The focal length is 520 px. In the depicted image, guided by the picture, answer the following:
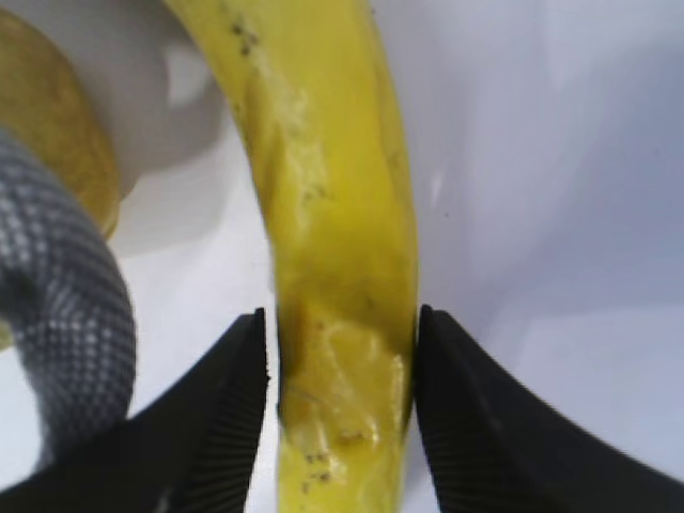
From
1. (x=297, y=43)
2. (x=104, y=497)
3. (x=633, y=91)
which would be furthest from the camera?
(x=633, y=91)

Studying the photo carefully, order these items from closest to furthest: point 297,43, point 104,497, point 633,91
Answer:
point 104,497 → point 297,43 → point 633,91

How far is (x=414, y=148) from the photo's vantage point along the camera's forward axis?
0.441 feet

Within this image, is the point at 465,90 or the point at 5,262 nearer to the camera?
the point at 5,262

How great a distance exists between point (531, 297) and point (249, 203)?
0.081 meters

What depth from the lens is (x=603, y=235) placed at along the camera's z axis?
0.139 metres

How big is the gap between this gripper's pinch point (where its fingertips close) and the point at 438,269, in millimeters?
39

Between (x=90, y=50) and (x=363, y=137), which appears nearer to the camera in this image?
(x=363, y=137)

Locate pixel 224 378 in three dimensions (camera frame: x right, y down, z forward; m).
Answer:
(-0.020, 0.024, 0.088)

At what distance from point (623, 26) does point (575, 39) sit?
11 millimetres

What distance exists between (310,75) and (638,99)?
0.087 meters

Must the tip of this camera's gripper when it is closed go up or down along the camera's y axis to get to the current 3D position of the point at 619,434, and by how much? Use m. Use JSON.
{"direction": "down", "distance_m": 0.033}

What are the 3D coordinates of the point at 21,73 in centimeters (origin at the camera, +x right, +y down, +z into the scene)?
(-5.9, -3.0, 9.6)

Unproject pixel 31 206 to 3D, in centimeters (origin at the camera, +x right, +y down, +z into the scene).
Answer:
(-3.9, -0.4, 6.6)

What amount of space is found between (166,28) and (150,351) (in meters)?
0.089

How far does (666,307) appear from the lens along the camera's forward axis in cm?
14.5

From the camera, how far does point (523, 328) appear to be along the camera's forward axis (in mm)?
149

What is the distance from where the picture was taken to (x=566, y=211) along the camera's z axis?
0.138 metres

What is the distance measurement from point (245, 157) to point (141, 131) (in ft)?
0.090

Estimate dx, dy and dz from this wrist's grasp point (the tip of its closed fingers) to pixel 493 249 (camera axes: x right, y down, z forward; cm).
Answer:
(4.1, -2.2, 2.1)

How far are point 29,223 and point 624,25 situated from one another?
0.424 feet

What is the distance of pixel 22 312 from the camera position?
0.069 metres

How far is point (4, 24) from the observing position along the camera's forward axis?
0.327 ft

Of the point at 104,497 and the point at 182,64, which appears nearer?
the point at 104,497

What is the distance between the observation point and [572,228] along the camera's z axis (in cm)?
13.9

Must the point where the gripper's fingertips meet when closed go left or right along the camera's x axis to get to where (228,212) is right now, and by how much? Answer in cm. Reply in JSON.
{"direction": "left", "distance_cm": 3.0}

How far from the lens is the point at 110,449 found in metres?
0.069
